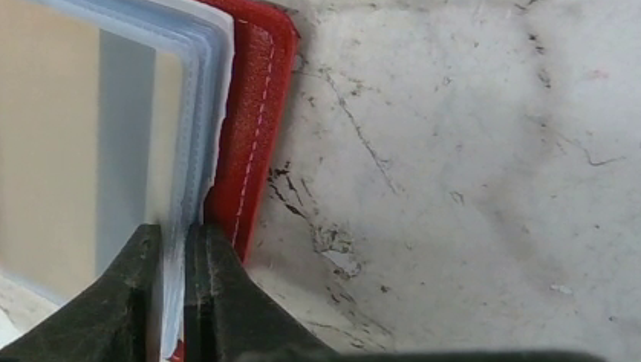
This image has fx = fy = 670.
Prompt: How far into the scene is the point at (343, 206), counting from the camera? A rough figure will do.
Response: 5 in

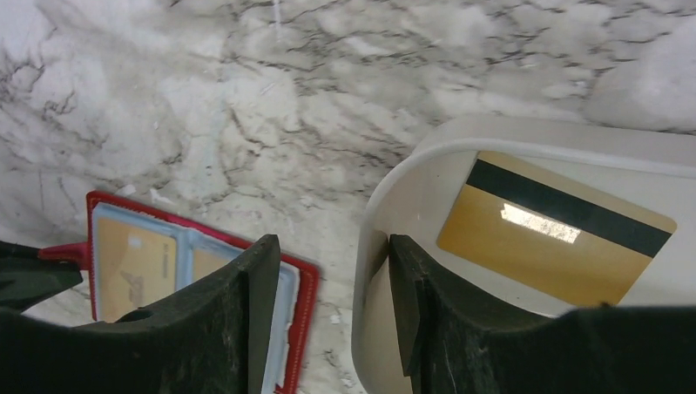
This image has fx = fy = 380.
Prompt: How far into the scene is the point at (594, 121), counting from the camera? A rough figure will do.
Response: 6 in

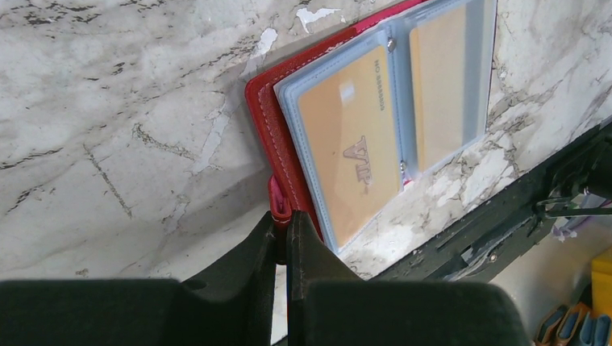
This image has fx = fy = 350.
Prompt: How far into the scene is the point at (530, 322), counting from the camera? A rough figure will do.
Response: 22 in

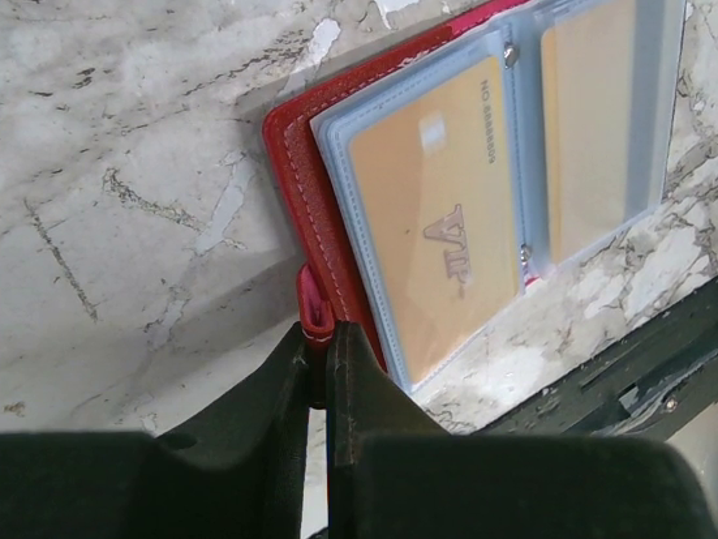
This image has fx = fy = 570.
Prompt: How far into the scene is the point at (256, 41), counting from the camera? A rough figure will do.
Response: 5 in

